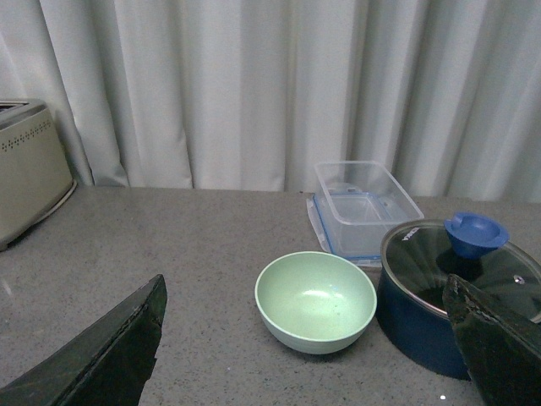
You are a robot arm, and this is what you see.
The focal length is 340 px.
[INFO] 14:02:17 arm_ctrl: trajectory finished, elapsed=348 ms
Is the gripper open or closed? The gripper is open, with its two dark fingers well apart.
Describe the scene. A speckled grey-brown surface sits in front of a pale curtain. On it are a light green bowl, a clear plastic container, a dark blue pot with a glass lid, and part of a beige object at the left edge. Two dark gripper fingers show at the lower left and right.
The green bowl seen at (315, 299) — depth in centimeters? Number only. 44.0
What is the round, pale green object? An empty bowl
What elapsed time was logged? 348 ms
